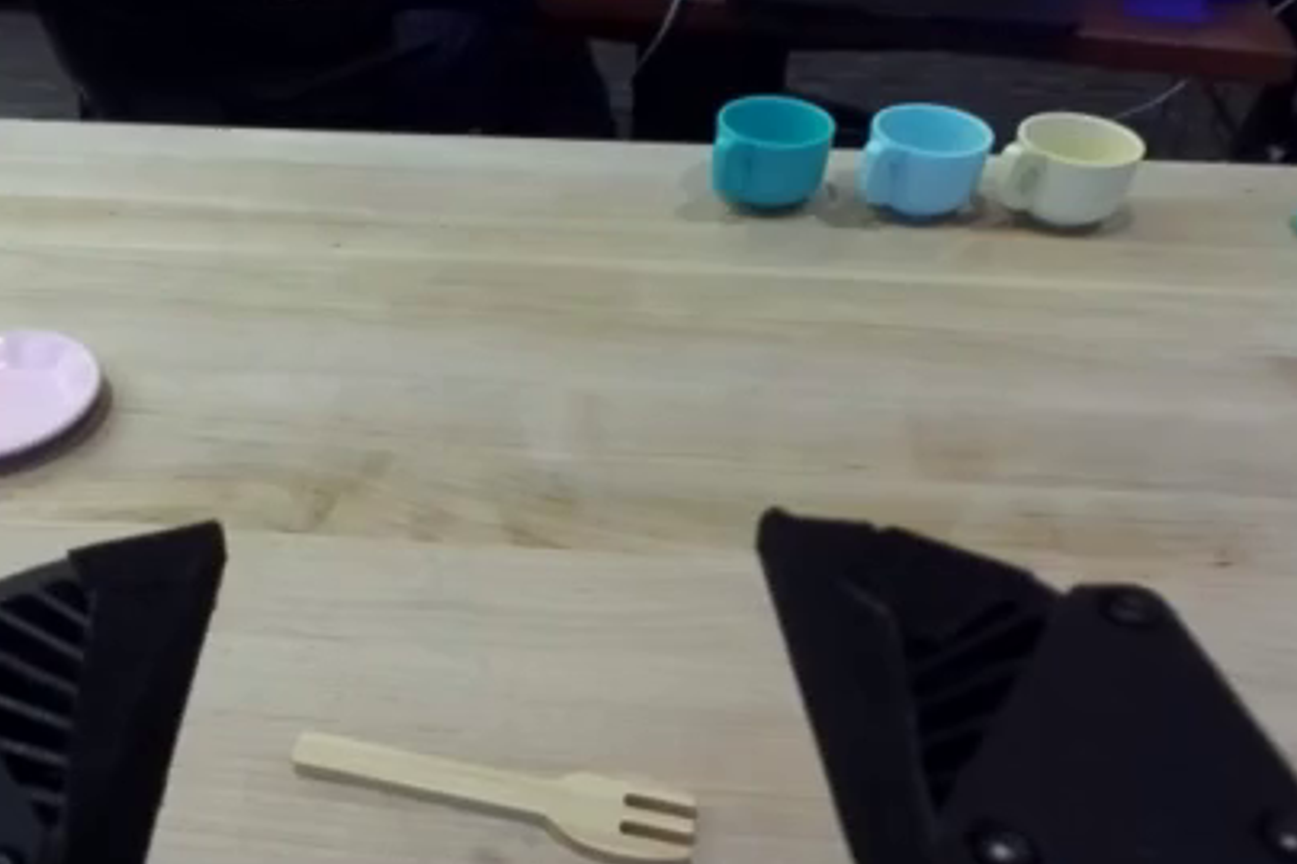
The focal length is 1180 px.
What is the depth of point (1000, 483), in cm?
43.0
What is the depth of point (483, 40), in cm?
133.6
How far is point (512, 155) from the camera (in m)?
0.63
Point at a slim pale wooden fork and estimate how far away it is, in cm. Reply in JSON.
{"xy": [496, 791], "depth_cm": 32.6}
